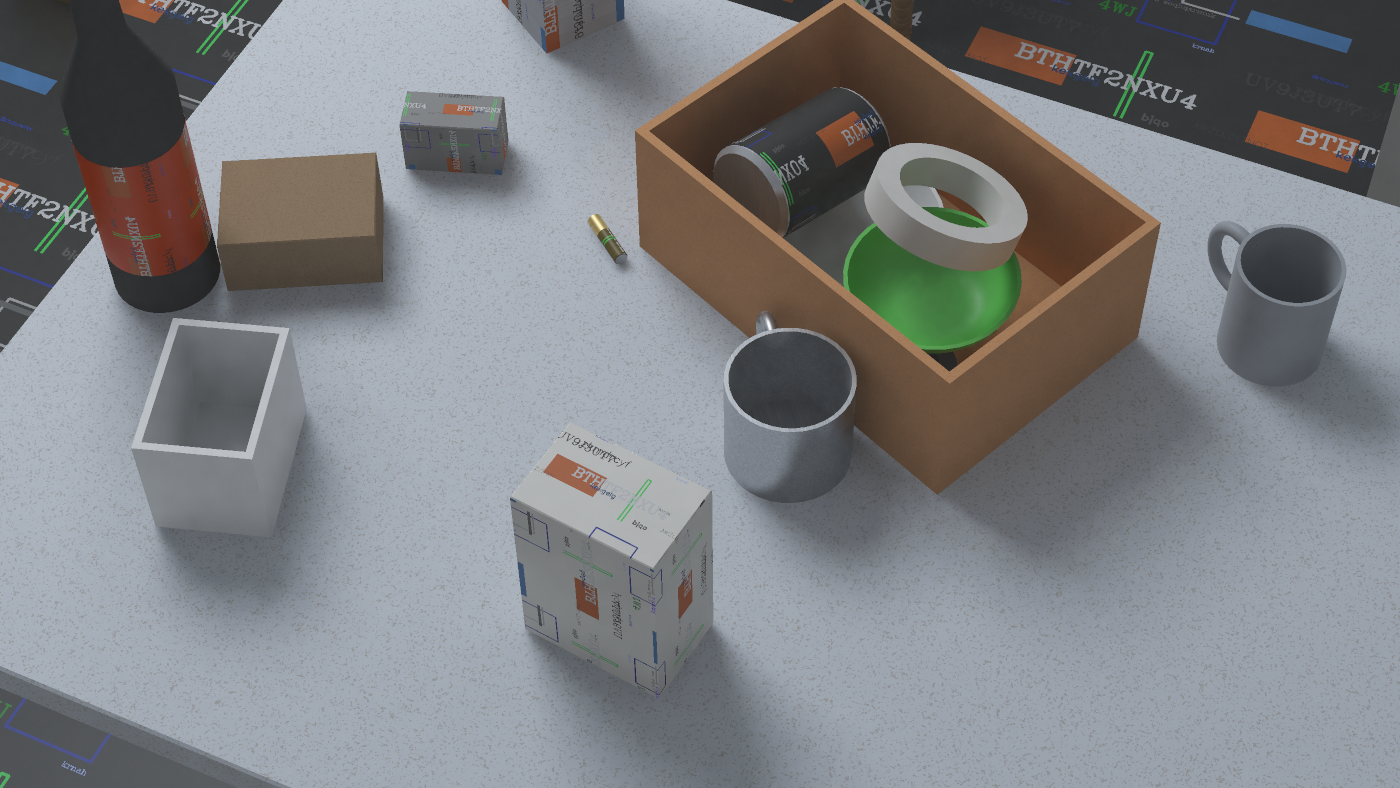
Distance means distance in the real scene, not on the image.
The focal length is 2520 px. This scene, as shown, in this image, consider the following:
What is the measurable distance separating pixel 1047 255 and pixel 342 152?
0.528m

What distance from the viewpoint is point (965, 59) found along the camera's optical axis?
3191 millimetres

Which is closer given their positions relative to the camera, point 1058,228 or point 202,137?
point 1058,228

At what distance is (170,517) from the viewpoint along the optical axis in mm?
1658

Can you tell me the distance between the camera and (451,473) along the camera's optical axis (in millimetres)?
1694

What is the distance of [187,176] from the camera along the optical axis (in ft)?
5.601

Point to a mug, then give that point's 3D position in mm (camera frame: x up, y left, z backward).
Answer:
[788,396], at (-2, -61, -1721)

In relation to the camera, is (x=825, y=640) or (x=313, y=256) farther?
(x=313, y=256)

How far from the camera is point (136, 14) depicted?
3256 mm

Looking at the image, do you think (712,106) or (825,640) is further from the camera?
(712,106)

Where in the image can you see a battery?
(607, 239)

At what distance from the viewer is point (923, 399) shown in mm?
1621

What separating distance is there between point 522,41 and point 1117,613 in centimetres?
66.6

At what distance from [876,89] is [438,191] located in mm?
329

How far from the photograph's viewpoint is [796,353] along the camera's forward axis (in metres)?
1.684

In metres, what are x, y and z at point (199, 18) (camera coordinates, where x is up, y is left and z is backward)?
(0.485, 0.646, -3.250)

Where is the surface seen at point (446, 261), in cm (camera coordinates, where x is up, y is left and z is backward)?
(9.5, 18.2, -181.0)

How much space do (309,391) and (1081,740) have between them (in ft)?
1.897

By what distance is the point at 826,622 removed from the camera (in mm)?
1618
